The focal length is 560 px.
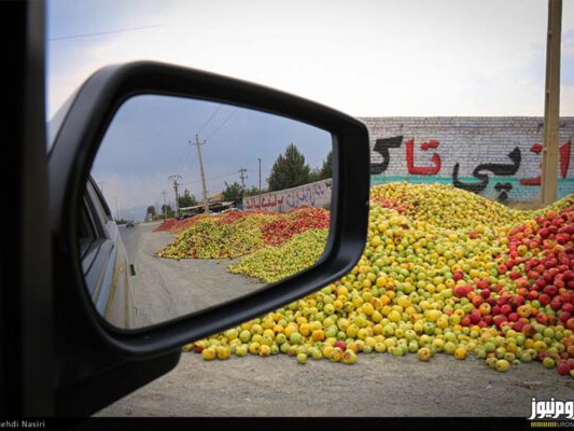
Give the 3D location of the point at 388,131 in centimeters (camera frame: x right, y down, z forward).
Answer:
(316, -261, 1762)

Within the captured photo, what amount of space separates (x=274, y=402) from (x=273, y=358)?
0.96 metres

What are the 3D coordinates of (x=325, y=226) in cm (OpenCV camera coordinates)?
(10, 3, 150)

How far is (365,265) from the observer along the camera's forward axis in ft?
19.6

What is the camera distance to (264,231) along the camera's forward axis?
1253mm

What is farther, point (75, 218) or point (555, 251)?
point (555, 251)

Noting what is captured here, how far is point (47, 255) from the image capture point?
586 millimetres

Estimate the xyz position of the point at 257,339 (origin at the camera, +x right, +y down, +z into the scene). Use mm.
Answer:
(-248, 1061, 4812)

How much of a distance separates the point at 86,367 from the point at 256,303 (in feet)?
1.33

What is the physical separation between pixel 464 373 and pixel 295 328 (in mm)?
1451

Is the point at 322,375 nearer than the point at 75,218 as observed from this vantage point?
No

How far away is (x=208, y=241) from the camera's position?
1.18 meters

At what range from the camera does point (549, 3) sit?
9716 mm

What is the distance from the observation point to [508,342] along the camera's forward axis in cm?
461

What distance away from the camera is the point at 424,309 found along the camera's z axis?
5.41 m

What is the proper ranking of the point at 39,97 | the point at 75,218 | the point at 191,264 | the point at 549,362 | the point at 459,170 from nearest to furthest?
1. the point at 39,97
2. the point at 75,218
3. the point at 191,264
4. the point at 549,362
5. the point at 459,170

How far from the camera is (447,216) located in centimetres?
948

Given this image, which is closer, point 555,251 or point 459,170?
point 555,251

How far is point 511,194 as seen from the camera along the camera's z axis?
58.6 ft

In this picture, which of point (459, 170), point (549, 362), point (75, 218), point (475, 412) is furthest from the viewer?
point (459, 170)

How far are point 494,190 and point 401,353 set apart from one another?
47.4 ft

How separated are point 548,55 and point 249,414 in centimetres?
872

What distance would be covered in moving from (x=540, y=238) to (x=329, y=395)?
11.5ft
